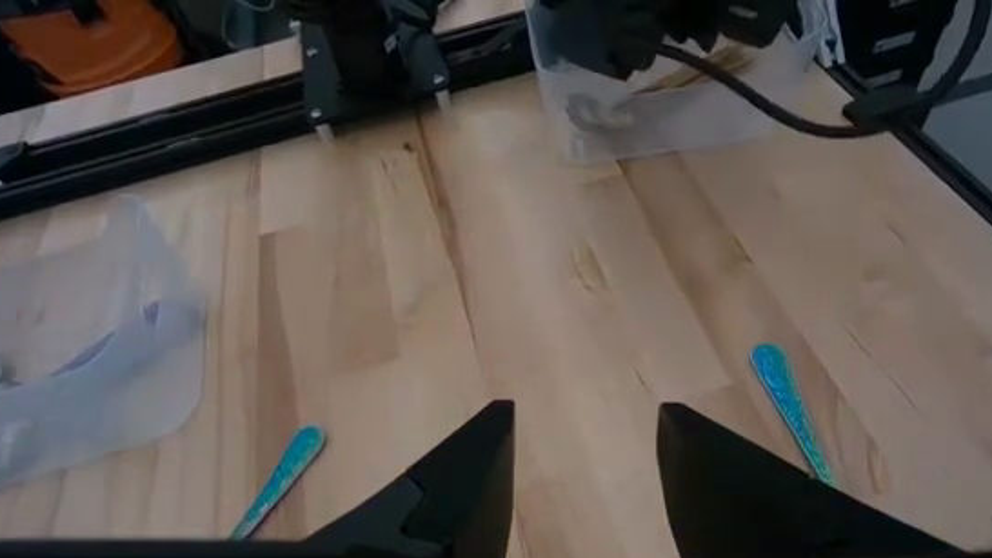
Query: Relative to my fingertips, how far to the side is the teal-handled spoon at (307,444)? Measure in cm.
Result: left: 14.7 centimeters
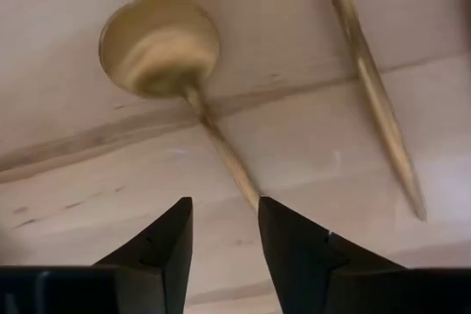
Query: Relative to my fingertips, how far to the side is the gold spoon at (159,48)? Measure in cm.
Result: left: 2.5 centimeters
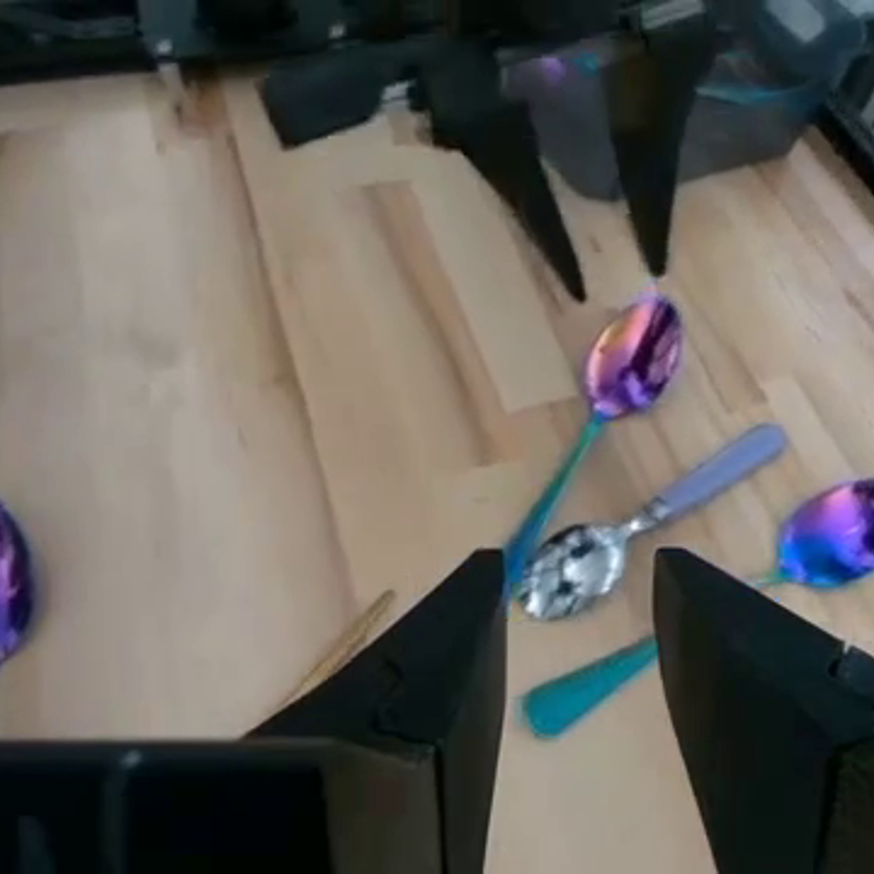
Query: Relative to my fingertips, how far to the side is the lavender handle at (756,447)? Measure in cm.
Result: right: 10.9 centimeters
